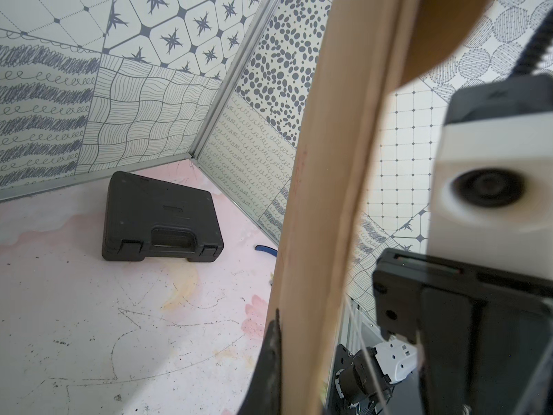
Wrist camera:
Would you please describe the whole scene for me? A black case with a handle rests on a pale, pinkish surface marked with stains and scribbles, near a corner where patterned walls meet. A tan, wood-like piece runs up through the foreground, and black and white robotic equipment fills the right side. A small blue item is partly visible behind the tan piece.
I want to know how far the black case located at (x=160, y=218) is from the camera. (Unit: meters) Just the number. 0.503
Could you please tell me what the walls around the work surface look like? The walls are covered in panels with varied dark-on-white patterns, including stars, wavy lines, spots and grids.
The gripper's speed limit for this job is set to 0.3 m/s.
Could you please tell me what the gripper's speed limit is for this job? The gripper's speed limit is 0.3 m/s.
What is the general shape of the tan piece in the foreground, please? Long and narrow, like a bar
